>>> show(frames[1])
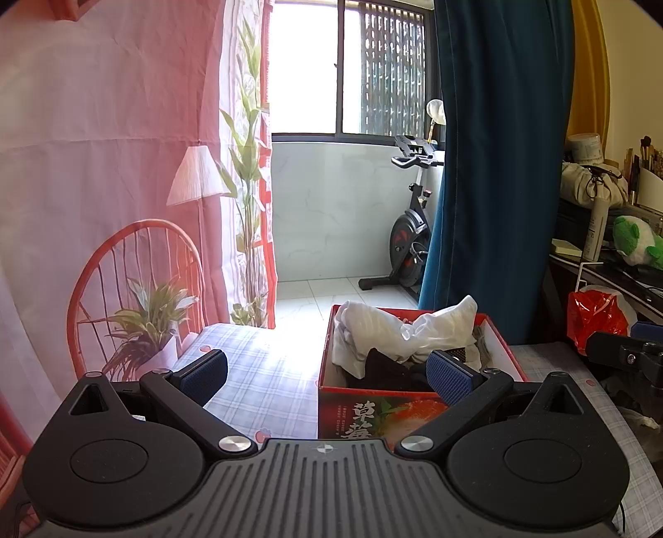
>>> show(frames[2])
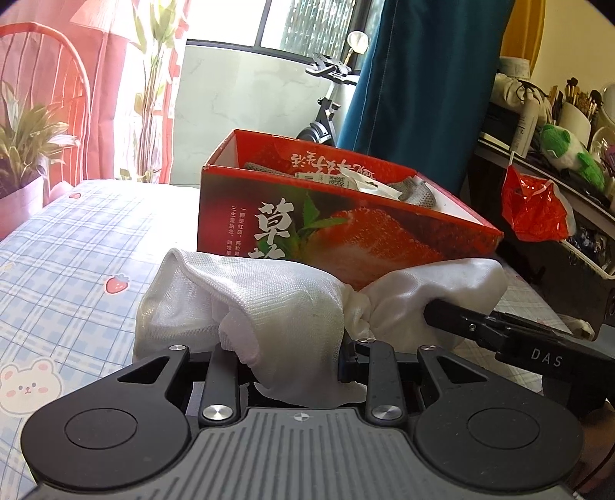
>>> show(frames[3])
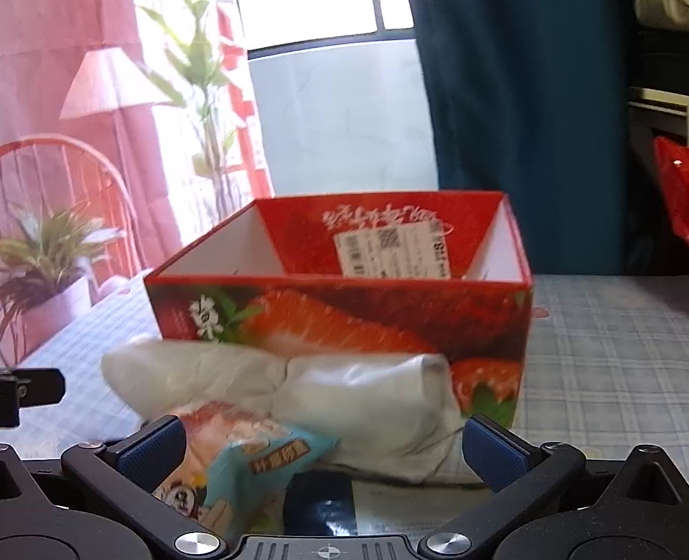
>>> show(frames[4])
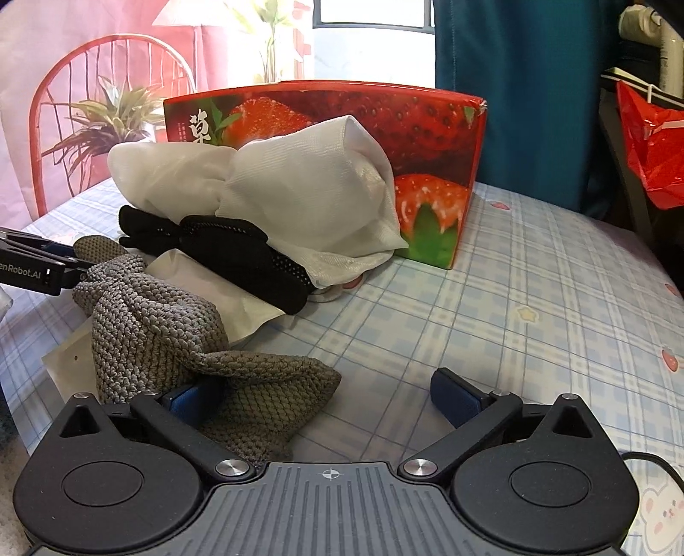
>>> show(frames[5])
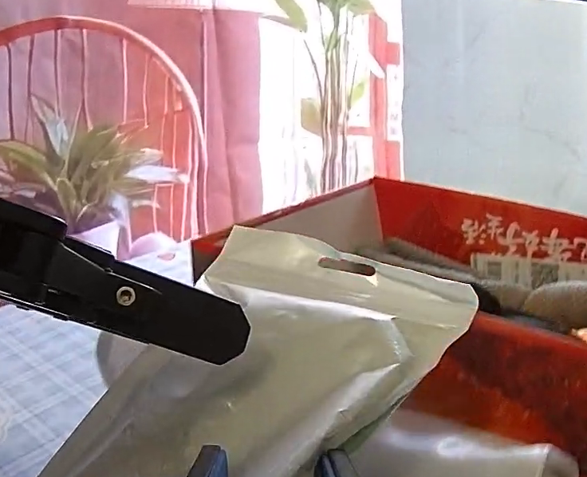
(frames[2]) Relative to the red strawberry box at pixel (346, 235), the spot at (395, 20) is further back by 0.151 m.
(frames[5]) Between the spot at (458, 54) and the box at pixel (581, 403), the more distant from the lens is the spot at (458, 54).
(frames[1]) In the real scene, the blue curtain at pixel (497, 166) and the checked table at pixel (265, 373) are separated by 0.632 m, point to point.
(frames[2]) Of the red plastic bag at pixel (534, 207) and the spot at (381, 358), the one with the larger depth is the red plastic bag at pixel (534, 207).
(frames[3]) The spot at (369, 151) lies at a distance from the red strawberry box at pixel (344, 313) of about 1.918 m.
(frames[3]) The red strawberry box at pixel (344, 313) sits 0.295 m from the camera.
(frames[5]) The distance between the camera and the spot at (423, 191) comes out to 0.507 m.
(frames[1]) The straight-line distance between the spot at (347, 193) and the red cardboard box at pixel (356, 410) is 1.931 m.
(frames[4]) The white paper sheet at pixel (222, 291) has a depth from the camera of 0.181 m.
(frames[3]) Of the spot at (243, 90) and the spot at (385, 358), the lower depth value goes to the spot at (385, 358).
